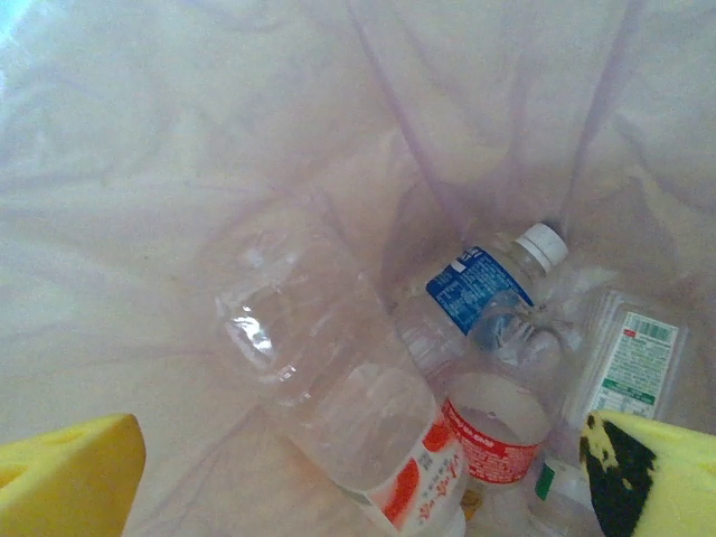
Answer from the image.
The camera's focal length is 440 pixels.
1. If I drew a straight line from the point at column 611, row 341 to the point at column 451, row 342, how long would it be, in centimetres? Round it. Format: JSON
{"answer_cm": 9}
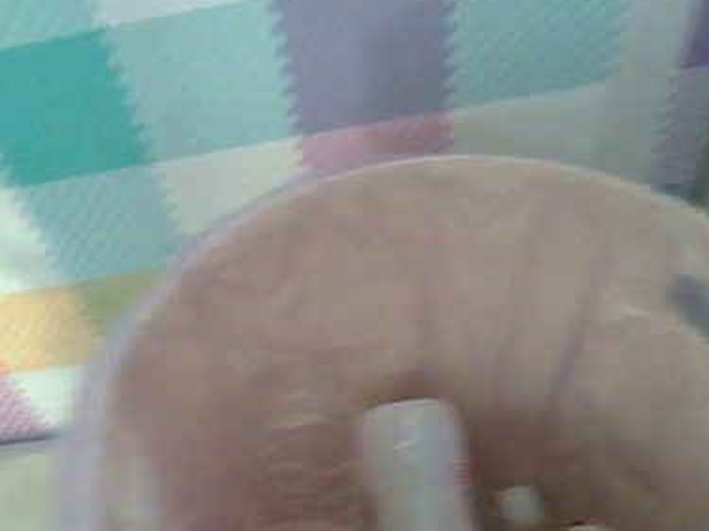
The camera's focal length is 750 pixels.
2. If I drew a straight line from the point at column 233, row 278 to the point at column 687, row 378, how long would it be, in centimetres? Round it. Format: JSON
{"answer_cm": 20}
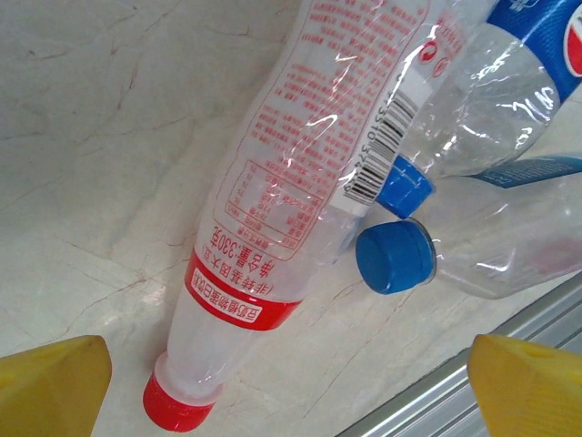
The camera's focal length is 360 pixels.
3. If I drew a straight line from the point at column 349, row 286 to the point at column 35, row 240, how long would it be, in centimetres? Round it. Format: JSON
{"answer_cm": 14}
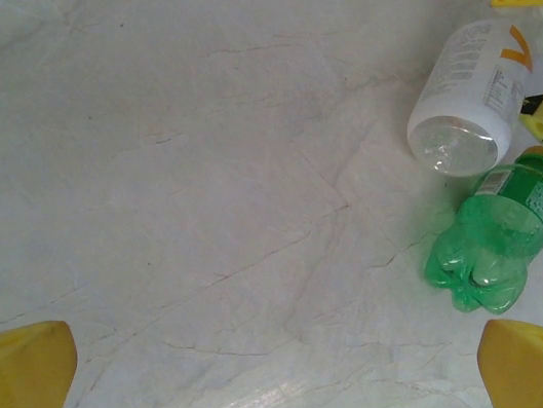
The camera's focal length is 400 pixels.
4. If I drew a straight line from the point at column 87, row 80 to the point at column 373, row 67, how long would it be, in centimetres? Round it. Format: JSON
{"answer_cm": 20}
